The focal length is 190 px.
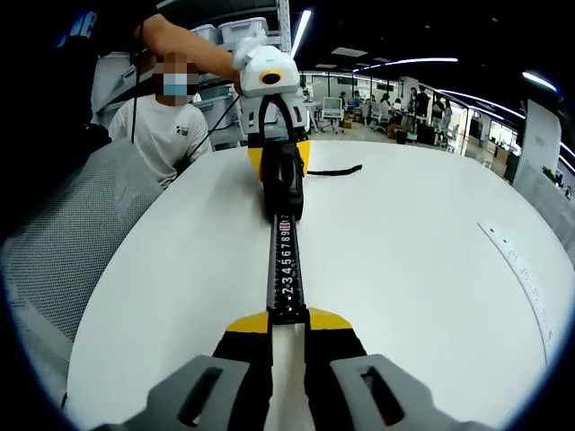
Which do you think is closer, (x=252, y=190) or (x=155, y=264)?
(x=155, y=264)

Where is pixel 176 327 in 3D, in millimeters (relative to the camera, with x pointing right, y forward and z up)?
(-96, 120, -89)

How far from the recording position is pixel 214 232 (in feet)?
0.723

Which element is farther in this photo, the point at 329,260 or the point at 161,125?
the point at 161,125

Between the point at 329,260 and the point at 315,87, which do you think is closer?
the point at 329,260

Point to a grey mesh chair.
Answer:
(82, 233)

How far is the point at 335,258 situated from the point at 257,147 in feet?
0.565

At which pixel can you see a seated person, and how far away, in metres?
[166, 126], 0.672 metres

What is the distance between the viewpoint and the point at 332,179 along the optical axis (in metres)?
0.319

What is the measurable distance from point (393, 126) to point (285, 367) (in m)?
4.784

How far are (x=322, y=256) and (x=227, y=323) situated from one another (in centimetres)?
10.7

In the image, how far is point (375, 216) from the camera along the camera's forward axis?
22.8cm

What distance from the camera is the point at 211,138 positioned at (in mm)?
1010

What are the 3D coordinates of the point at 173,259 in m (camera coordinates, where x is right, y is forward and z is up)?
(-0.132, 0.183, -0.043)

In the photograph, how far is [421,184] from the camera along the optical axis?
30.3 centimetres

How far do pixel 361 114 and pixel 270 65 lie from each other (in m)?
5.592

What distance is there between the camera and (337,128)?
3923 mm

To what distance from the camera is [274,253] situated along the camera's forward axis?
168 mm

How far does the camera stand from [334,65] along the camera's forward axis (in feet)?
13.951
